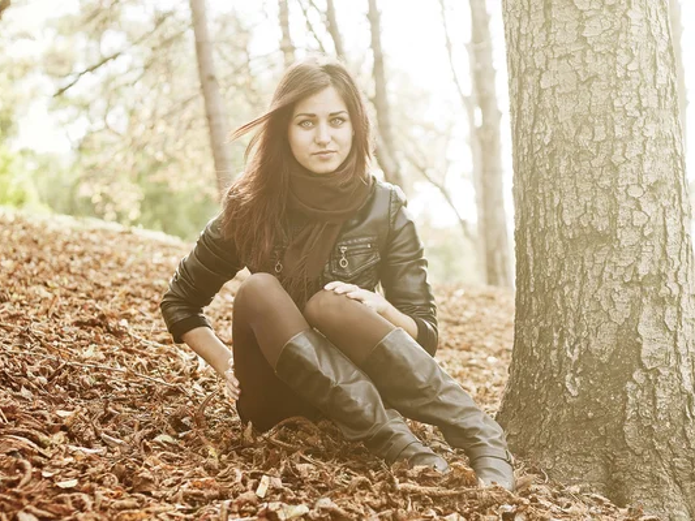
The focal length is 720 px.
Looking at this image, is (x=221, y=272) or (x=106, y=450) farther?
(x=221, y=272)

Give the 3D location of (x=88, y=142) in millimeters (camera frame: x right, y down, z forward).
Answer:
(-4469, -2033, 12506)

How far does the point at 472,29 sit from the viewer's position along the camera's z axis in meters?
10.4

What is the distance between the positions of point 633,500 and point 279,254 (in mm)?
1705

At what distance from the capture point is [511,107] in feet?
10.1

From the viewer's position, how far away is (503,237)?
1075cm

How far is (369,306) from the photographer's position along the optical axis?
9.02 feet

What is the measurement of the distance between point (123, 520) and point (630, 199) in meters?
2.12

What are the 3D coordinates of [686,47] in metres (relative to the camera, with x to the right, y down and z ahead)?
(5.17, -3.25, 10.96)

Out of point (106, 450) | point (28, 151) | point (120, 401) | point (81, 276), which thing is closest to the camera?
point (106, 450)

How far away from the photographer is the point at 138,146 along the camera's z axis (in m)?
10.6

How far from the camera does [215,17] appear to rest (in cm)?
1099

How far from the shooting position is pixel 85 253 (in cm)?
628

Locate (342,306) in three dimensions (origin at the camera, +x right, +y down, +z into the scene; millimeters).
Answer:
(-19, 173, 2702)

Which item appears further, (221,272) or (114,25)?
(114,25)

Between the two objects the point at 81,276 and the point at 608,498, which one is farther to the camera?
the point at 81,276

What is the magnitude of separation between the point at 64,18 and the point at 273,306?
11230 mm

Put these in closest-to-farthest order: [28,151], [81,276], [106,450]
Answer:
[106,450]
[81,276]
[28,151]

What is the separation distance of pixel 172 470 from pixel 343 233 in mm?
1153

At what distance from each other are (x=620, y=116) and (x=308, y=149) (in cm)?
125

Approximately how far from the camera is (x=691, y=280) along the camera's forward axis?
114 inches

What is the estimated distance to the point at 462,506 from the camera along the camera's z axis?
2.44 m

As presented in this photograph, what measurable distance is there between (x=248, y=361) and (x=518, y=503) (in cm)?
114
